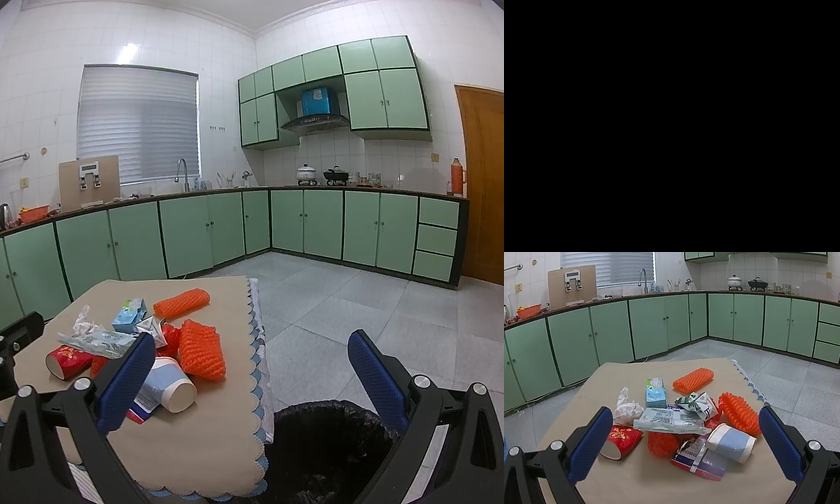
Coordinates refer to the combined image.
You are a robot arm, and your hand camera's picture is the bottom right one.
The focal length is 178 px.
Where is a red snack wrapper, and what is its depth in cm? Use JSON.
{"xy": [699, 462], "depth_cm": 26.0}
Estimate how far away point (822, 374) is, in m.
1.497
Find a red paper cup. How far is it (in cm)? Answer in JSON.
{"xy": [621, 440], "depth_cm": 28.7}
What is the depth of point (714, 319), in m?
2.671
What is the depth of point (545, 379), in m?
1.217
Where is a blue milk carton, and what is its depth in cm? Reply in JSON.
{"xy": [656, 392], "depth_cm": 45.0}
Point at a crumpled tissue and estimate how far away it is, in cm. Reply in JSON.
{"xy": [626, 410], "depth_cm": 33.7}
